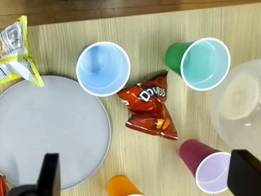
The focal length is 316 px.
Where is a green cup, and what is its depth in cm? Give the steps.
Position in the image: (203, 63)
Edge pixels: (194, 41), (203, 90)
Span in pixels = √((203 − 194)² + (90 − 41)²) = 50 px
Real span ≈ 10.0 cm
Distance from the camera = focal length × real span / span in pixels = 316 × 10.0 / 50 = 63.2 cm
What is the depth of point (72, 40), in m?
0.622
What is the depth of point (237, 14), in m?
0.648
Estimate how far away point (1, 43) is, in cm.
55.5
